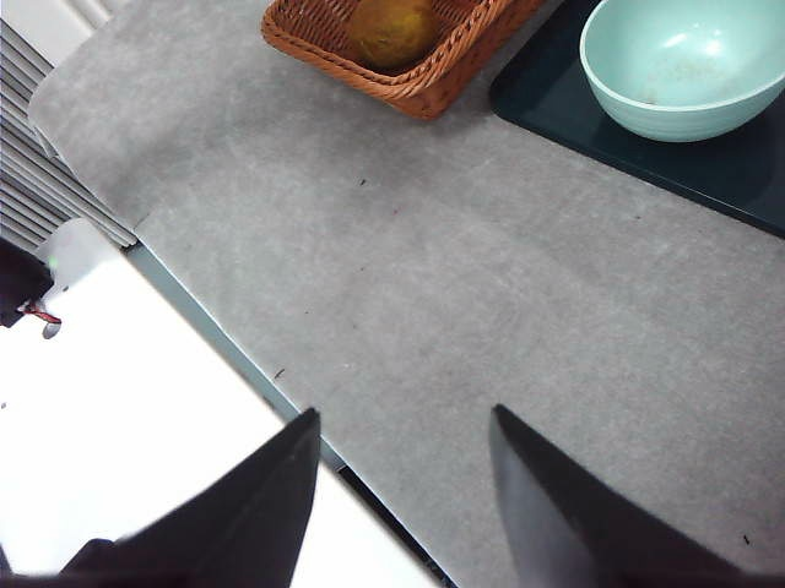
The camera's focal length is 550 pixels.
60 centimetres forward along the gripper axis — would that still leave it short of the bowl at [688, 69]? no
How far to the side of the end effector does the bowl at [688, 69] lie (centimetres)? 19 centimetres right
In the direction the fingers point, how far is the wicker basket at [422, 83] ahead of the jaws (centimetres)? 29 centimetres
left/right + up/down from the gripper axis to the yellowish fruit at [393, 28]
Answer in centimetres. 1 centimetre left, 11 centimetres up
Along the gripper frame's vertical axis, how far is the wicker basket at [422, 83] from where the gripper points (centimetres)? 7 centimetres up
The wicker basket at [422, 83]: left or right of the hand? right
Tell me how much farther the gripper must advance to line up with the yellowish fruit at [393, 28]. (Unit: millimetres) 365 millimetres
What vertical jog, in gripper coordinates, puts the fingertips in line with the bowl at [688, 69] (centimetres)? 8 centimetres up
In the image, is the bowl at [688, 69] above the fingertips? yes
